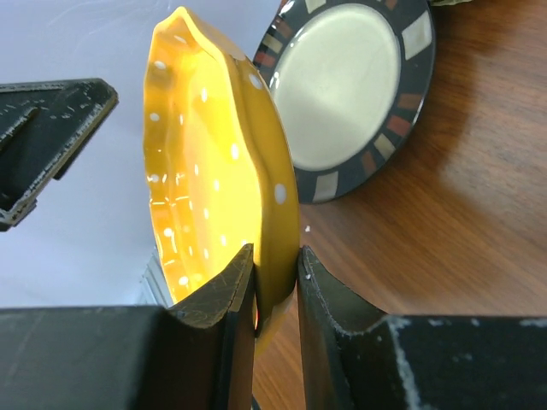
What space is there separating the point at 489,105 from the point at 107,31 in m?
0.400

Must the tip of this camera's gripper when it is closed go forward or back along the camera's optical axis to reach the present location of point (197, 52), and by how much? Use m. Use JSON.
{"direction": "forward", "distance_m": 0.034}

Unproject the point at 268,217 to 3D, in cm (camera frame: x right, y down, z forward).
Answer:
(-0.4, 0.2, 10.9)

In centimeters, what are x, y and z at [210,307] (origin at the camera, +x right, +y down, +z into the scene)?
(-1.6, 2.3, 7.9)

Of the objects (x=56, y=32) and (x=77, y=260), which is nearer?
(x=56, y=32)

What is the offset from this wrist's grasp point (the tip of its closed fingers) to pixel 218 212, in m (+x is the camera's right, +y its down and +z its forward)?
(-0.033, -0.017, 0.040)

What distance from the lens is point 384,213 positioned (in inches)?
12.41

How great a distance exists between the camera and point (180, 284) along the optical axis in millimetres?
244

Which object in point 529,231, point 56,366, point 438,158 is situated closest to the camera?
point 56,366

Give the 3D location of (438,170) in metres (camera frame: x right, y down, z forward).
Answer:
(0.134, -0.034, 0.283)

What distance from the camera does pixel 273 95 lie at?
378 millimetres

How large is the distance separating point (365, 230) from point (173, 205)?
181 mm

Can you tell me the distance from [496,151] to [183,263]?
0.251 m

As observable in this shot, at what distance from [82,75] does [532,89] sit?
17.75 inches

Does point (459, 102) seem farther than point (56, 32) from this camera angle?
No

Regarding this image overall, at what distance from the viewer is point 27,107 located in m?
0.158

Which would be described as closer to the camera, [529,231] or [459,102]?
[529,231]

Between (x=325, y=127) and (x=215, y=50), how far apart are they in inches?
8.47

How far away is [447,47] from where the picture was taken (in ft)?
0.935

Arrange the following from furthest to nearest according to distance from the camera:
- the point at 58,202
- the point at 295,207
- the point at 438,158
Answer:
the point at 58,202, the point at 438,158, the point at 295,207

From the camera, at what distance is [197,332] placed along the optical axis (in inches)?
1.30

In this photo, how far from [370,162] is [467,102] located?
0.304 feet

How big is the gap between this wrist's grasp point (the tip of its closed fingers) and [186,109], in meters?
0.120

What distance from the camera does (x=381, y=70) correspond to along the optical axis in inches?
11.18

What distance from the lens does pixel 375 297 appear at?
315 mm

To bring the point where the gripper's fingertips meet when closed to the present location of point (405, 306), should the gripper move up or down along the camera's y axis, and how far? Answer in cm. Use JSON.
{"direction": "down", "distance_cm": 6.6}

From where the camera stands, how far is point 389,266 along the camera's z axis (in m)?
0.308
